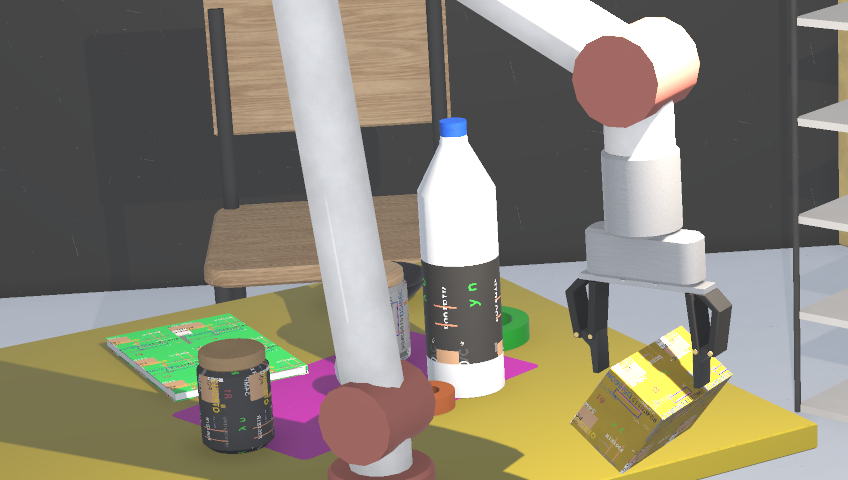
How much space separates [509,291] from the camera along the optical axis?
114.78 inches

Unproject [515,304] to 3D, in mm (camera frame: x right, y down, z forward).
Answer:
(116, 82, 2861)

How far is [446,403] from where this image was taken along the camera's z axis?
8.176 ft

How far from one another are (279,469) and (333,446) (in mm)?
149

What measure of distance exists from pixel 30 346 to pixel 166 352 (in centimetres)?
20.0

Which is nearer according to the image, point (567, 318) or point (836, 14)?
point (567, 318)

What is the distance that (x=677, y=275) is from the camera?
2.010m

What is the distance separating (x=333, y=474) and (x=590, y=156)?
292.7 centimetres

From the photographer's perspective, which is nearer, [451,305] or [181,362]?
[451,305]

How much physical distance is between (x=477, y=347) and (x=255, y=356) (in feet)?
0.899

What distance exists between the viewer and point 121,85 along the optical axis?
501.8cm

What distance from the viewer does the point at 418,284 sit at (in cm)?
286.1

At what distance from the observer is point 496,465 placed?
7.669ft

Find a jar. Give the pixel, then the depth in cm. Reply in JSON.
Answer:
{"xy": [235, 396], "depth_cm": 238.5}

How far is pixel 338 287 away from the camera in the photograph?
86.28 inches

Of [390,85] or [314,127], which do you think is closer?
[314,127]

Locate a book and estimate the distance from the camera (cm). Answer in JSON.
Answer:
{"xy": [180, 346], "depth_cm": 273.7}

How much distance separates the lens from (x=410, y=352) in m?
2.675

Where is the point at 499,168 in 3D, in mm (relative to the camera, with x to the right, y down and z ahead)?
(171, -162, 5103)
